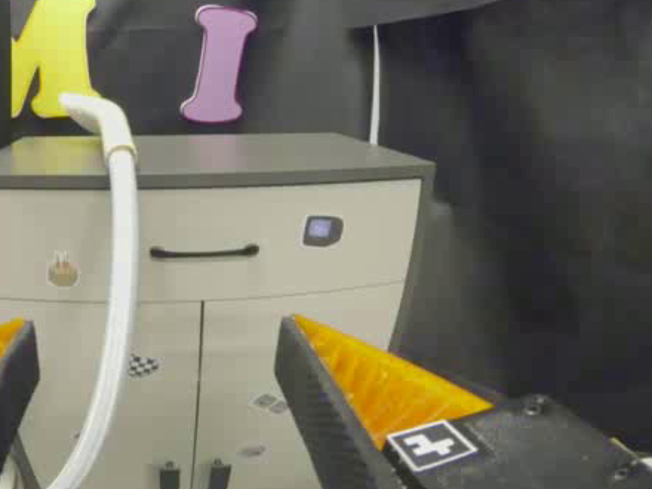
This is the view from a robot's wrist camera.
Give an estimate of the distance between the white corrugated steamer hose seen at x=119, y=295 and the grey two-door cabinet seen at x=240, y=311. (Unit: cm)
19.1 centimetres
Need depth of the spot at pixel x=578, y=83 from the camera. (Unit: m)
0.623 metres
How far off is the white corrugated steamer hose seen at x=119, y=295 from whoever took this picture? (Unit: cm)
36.8 centimetres
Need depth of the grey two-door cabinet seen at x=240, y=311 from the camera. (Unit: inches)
21.3 inches
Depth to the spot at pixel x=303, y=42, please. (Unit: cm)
101.4 centimetres
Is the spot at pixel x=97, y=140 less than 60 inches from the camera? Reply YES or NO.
YES
